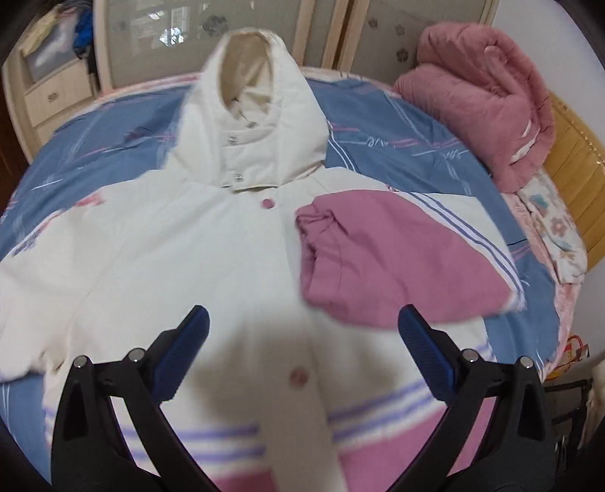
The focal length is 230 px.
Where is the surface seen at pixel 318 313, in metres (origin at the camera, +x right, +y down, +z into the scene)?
(0.015, 0.066, 0.206)

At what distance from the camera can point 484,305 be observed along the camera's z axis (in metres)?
0.201

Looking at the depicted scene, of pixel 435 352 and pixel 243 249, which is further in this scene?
pixel 243 249

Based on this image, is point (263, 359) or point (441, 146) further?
point (441, 146)

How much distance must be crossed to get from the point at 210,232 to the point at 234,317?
0.309 feet

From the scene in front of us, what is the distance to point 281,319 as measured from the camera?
197 millimetres

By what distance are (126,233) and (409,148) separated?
551mm

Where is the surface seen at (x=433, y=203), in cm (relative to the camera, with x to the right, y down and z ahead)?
(17.9, -5.1, 28.0)

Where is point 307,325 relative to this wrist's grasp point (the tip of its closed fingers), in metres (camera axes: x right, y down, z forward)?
(0.005, 0.040, 0.067)

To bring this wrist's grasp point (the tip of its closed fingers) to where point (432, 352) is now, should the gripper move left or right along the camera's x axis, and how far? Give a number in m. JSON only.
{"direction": "right", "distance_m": 0.051}

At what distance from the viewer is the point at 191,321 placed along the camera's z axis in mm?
92

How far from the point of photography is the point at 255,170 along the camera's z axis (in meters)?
0.276

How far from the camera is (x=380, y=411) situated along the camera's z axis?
0.513 feet

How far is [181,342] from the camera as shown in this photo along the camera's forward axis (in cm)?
7.9

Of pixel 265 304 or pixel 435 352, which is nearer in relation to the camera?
pixel 435 352

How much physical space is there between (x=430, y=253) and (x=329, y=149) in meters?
0.265

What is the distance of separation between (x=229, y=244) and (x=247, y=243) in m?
0.018

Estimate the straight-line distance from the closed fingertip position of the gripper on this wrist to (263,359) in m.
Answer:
0.083

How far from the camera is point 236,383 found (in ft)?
0.515

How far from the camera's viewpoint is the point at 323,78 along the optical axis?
650 millimetres

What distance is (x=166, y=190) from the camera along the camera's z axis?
9.45 inches

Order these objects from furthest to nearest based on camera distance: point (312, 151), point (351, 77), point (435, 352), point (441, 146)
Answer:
point (351, 77) > point (441, 146) > point (312, 151) > point (435, 352)

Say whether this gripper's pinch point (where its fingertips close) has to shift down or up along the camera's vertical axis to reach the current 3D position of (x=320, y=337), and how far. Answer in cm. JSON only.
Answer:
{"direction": "down", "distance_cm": 5.0}

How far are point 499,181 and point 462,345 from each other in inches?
22.77

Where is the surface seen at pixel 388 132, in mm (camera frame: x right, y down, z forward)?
(210, -266, 497)

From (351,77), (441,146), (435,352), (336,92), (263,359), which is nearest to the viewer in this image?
(435,352)

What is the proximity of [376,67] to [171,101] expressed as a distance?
0.924m
